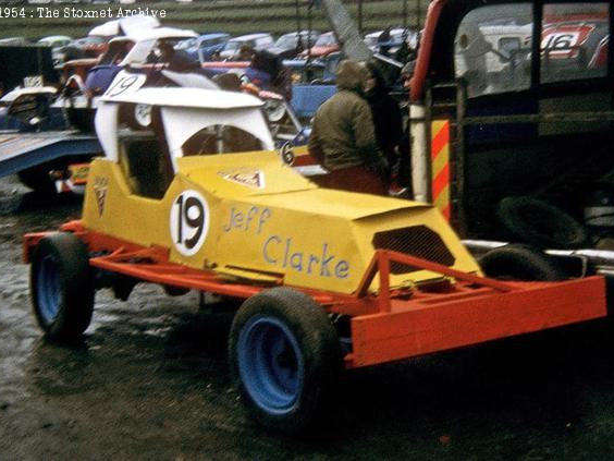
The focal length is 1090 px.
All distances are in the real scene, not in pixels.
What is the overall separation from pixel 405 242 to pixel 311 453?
4.17 feet

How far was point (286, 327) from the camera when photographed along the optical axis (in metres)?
4.91

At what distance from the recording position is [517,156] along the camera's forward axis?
24.2 feet

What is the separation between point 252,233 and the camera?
5.78 meters

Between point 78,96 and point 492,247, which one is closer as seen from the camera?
point 492,247

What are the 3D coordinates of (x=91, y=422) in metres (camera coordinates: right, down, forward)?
(-1.07, 0.96, 5.41)

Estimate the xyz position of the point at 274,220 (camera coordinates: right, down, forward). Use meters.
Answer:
(-0.17, -0.05, 5.68)

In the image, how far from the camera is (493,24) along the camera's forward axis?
7097 mm

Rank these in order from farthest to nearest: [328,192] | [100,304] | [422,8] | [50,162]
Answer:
[422,8], [50,162], [100,304], [328,192]

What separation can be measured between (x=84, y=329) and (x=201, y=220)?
1.37 metres

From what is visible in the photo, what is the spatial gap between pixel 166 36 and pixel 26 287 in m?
7.22

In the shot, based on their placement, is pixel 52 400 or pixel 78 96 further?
pixel 78 96

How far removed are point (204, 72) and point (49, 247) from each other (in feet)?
29.4

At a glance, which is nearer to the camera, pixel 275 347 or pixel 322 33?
pixel 275 347

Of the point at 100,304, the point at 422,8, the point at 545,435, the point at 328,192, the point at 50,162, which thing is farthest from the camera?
the point at 422,8

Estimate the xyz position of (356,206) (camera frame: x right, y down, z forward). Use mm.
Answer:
(261, -126, 5716)

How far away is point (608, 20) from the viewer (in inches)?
311

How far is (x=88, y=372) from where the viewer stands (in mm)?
6344

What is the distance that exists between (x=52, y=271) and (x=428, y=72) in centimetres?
273

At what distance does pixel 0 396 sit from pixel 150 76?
30.2ft

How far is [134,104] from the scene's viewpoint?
7001 mm

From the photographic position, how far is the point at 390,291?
17.0 ft

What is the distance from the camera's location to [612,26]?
7.91 m
